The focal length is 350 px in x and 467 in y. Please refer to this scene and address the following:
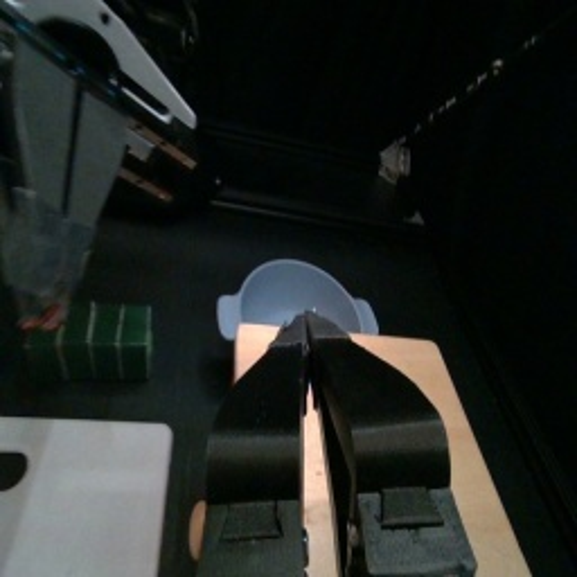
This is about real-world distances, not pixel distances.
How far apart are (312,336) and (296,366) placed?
0.021m

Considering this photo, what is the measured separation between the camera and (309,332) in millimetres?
120

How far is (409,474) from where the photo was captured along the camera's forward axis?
71 millimetres

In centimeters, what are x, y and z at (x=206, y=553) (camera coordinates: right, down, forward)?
(-1.6, 3.8, 6.6)

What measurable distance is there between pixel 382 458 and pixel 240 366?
6.44 inches

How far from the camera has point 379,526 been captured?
0.068m

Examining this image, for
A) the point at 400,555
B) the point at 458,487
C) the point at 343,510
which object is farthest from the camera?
the point at 458,487

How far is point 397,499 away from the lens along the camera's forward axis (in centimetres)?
7.1

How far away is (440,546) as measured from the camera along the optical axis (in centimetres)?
6.5

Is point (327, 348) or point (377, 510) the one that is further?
point (327, 348)

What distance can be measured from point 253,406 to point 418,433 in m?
0.036

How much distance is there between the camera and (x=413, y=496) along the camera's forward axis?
71 mm

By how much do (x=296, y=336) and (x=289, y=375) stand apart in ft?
0.073

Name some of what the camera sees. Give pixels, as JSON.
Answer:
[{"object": "bowl", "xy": [294, 298]}, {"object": "dark green sushi roll", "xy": [91, 339]}]

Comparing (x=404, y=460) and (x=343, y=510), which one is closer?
(x=404, y=460)

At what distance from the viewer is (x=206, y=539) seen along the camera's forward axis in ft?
0.222

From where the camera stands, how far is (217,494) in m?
0.072

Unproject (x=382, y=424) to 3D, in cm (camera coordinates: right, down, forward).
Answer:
(2.0, 2.2, 7.4)
